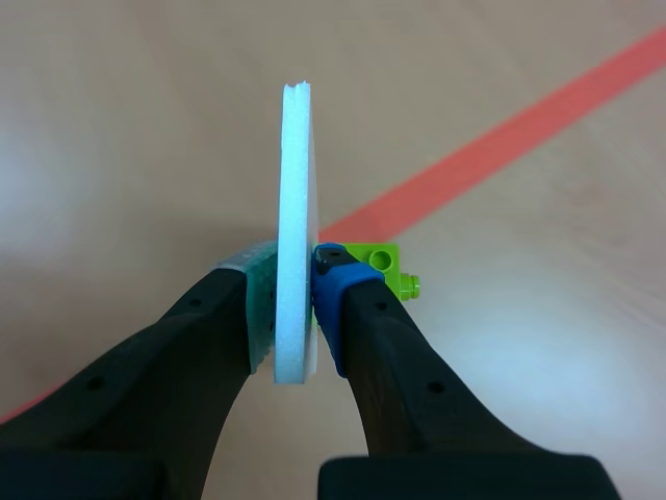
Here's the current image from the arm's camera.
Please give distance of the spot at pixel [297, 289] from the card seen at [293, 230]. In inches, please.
0.5in

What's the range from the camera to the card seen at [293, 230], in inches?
3.6in

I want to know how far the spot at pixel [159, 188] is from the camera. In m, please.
0.192m

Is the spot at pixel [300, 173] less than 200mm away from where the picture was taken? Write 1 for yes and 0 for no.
1

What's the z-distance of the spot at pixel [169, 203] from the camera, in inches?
7.5in

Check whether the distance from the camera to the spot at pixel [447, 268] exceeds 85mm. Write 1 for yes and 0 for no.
1

